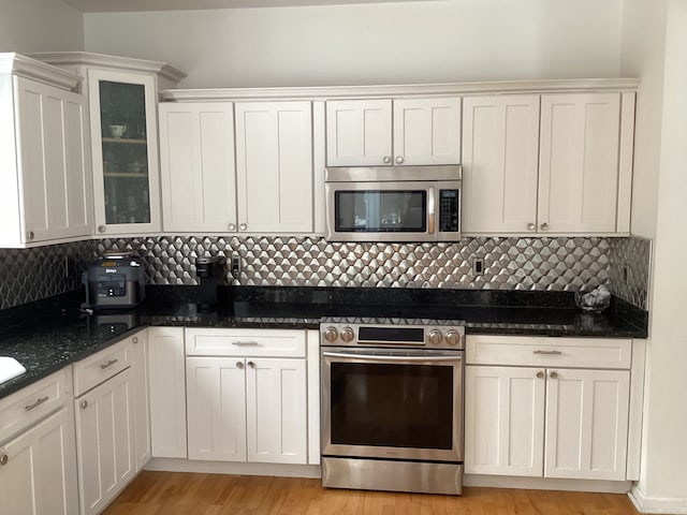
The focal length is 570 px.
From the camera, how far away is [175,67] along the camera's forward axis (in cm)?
372

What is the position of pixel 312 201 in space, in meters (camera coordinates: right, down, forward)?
(-0.18, -0.33, 3.38)

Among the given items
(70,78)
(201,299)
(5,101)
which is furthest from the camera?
(201,299)

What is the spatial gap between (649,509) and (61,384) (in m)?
2.89

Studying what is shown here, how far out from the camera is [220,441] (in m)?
3.24

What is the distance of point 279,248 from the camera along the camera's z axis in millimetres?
3723

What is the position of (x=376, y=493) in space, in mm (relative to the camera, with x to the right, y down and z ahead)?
(178, 1279, 3111)

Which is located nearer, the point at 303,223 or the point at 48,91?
the point at 48,91

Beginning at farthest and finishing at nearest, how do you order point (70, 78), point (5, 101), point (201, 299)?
point (201, 299) → point (70, 78) → point (5, 101)

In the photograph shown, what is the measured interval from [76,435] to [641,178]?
10.0 ft

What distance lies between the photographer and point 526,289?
11.6 feet

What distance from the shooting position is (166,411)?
128 inches

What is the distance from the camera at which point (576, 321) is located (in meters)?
3.14

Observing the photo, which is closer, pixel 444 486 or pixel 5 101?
pixel 5 101

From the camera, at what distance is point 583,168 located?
3178mm

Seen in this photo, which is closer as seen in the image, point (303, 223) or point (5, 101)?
point (5, 101)

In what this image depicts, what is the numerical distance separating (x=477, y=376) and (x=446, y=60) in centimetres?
192

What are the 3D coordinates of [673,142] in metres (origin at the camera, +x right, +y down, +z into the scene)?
(1.60, -0.56, 2.78)

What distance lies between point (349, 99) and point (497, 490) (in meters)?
2.33

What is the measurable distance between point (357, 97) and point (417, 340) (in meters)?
1.41

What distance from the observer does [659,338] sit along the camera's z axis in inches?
112

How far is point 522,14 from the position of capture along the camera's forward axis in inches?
137

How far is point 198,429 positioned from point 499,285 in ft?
6.53
